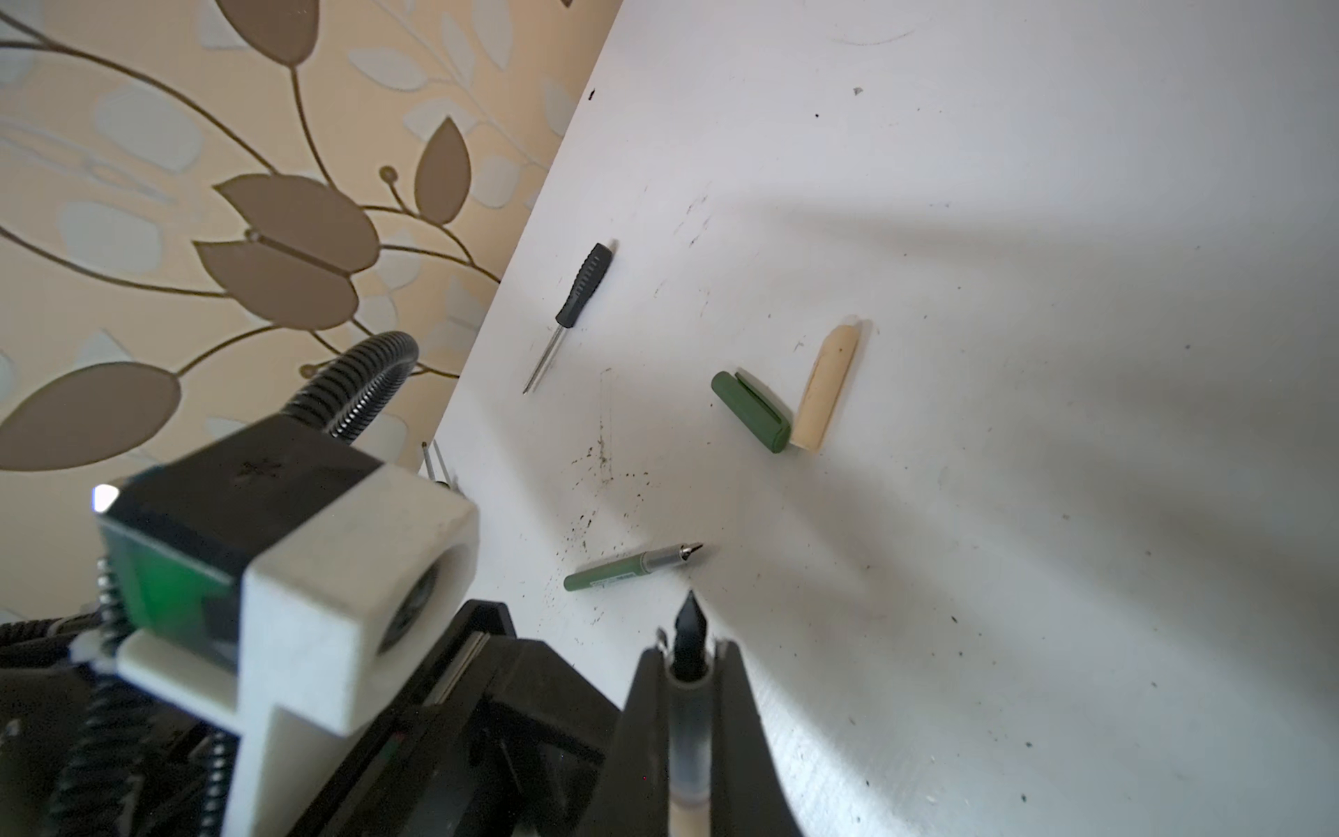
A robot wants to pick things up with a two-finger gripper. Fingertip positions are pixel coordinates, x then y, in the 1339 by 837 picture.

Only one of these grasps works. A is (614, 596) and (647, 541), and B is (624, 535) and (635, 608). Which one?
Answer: B

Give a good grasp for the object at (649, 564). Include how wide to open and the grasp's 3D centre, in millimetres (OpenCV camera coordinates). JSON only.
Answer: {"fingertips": [[629, 539], [630, 600]], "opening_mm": 33, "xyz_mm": [-34, 93, 285]}

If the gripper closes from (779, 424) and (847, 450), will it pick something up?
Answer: No

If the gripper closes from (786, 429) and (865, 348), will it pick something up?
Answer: No

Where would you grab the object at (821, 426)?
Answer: [[792, 379], [861, 398]]

